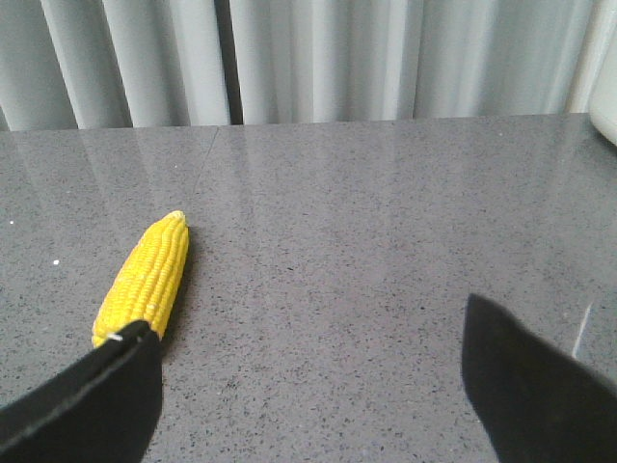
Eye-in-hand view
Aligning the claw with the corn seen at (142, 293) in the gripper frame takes 0.128 metres left and 0.107 metres down.
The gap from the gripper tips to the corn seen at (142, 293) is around 0.274 metres.
